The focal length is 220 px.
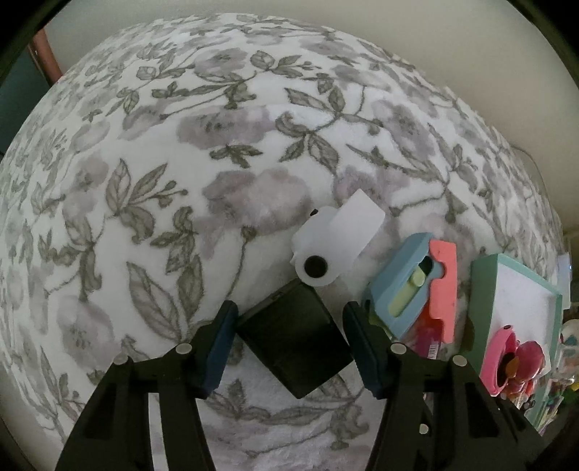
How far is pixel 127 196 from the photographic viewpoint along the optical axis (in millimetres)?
127

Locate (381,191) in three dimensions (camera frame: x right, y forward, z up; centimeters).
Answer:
(6.6, 14.5, 4.1)

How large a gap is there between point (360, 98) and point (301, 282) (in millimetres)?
185

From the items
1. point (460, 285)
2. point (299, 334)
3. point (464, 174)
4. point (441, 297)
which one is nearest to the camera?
point (299, 334)

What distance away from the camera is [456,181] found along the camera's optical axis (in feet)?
0.529

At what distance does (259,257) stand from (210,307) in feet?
0.136

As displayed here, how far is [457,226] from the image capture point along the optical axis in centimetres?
14.8

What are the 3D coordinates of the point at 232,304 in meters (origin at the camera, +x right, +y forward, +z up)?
(-0.029, 0.112, -0.029)

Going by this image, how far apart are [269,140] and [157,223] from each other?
97 millimetres

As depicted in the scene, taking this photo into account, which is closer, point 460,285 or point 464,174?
point 460,285

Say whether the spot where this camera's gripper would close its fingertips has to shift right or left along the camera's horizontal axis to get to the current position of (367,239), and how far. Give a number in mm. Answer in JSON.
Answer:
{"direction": "right", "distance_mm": 33}

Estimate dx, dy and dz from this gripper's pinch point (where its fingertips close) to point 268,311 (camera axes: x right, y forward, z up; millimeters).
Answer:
(-9, -34, 7)

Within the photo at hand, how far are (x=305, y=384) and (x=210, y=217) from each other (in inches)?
4.31

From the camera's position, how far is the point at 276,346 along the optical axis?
3.70 inches

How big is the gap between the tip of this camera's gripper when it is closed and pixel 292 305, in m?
0.035

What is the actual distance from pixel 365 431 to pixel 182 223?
18.8cm

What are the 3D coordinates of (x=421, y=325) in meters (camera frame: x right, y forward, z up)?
(0.091, 0.126, -0.053)

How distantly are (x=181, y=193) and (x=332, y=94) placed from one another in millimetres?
157

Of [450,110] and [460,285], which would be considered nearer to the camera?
[460,285]

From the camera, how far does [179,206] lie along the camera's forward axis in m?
0.130

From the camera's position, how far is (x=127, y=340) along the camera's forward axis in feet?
0.352

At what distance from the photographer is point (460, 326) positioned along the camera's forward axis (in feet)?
0.435

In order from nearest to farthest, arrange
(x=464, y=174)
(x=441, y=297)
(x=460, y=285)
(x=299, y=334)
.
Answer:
(x=299, y=334) < (x=441, y=297) < (x=460, y=285) < (x=464, y=174)

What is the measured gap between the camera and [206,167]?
13.8 centimetres

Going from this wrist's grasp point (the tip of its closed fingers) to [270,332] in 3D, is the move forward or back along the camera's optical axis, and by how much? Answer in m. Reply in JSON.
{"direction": "back", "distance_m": 0.035}

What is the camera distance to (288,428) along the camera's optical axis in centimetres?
10.7

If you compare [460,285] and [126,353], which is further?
[460,285]
